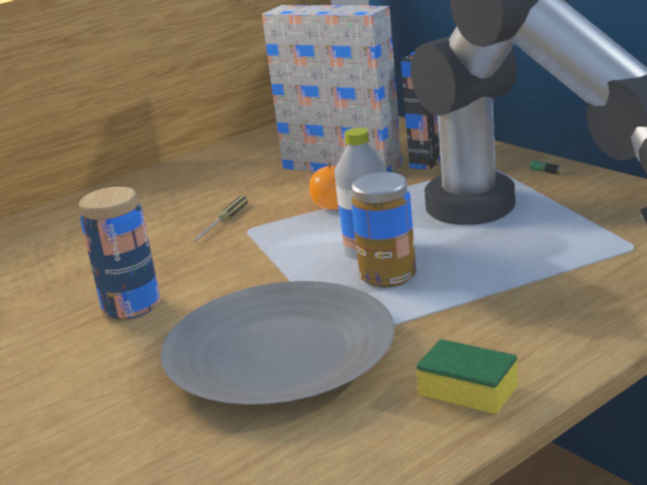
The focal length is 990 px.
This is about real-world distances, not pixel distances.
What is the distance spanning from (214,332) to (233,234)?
0.29 metres

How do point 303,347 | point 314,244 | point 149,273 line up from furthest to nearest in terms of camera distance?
1. point 314,244
2. point 149,273
3. point 303,347

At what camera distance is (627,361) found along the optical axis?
101.3 centimetres

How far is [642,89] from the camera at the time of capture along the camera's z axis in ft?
3.71

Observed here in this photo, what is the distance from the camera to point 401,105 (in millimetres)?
1980

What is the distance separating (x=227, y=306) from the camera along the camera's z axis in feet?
3.85

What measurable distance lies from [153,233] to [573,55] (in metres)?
0.65

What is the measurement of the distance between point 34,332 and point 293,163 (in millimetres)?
559

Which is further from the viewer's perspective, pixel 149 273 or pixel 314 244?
pixel 314 244

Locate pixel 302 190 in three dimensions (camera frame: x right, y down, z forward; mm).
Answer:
(-32, -81, 1533)

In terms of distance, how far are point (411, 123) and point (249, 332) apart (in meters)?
0.54

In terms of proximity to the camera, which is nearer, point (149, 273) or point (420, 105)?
point (149, 273)

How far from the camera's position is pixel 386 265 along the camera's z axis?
1.19 metres

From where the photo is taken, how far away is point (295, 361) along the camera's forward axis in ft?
3.52

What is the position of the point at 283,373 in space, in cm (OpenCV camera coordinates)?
(-4.3, 14.0, 105.3)

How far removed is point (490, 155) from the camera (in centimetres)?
134.2

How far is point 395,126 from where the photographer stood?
154.1cm

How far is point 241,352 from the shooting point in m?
1.10

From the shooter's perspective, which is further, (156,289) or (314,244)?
(314,244)

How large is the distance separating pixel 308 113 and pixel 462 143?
12.67 inches

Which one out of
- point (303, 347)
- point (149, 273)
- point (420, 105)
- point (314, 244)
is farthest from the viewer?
point (420, 105)

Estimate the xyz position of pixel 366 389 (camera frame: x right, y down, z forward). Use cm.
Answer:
(4.4, 15.2, 101.9)

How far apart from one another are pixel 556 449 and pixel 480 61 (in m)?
1.00
